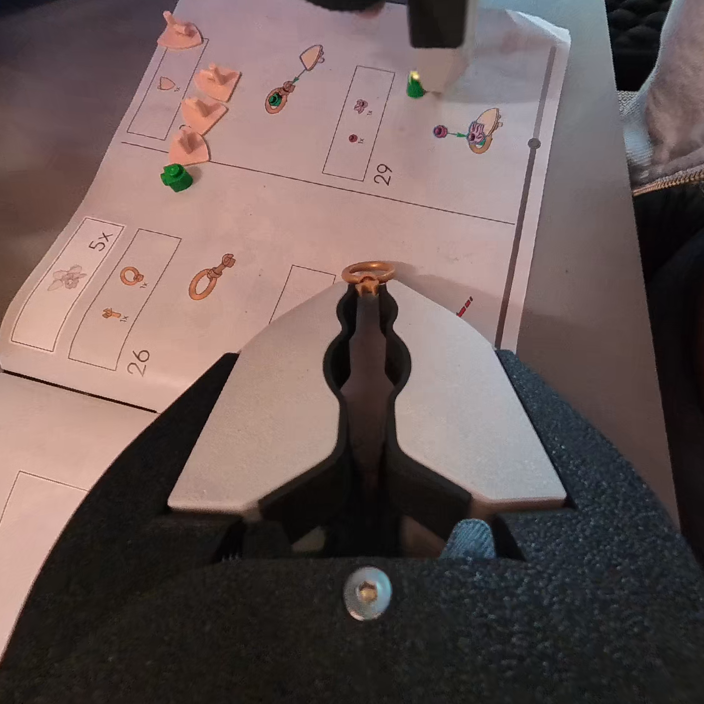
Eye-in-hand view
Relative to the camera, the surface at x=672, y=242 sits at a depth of 24.1 cm.
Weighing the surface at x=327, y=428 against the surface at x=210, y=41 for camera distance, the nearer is the surface at x=327, y=428.
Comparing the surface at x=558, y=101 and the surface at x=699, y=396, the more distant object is the surface at x=699, y=396.
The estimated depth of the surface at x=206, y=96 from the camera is 16.5 cm.
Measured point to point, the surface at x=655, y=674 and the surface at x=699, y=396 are 18.5 cm apart.
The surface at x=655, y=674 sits 4.5 cm from the camera.
